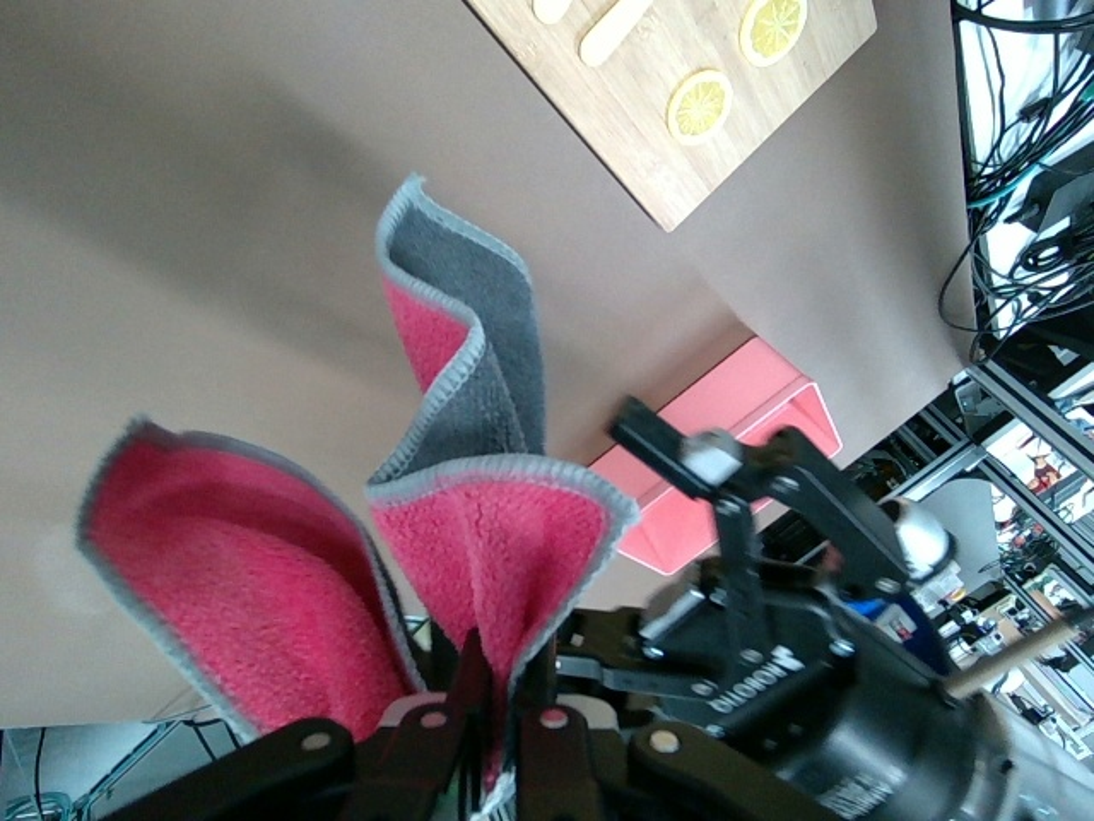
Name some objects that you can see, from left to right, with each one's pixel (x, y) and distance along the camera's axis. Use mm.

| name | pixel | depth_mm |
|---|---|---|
| wooden cutting board | [617, 106] | 505 |
| lemon slice | [701, 103] | 535 |
| pink plastic bin | [754, 392] | 816 |

